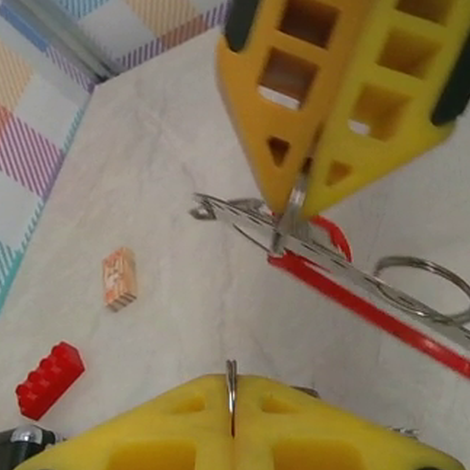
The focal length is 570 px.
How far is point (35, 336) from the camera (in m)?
0.590
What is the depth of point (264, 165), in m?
0.119
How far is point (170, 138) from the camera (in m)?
0.653
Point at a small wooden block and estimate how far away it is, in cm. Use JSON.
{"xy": [118, 268], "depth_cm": 54.3}
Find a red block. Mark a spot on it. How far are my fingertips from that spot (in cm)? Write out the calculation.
Where the fingertips would meet: pixel (233, 410), depth ≈ 9.3 cm
Red block: pixel (60, 367), depth ≈ 50.4 cm
Ahead = object depth - fingertip depth = 50.4 - 9.3 = 41.1 cm
Right of the fingertips ≈ -15.0 cm
Down from the fingertips ≈ 11.8 cm
Straight-line distance = √(ahead² + right² + down²) = √(41.1² + (-15.0)² + 11.8²) = 45.3 cm
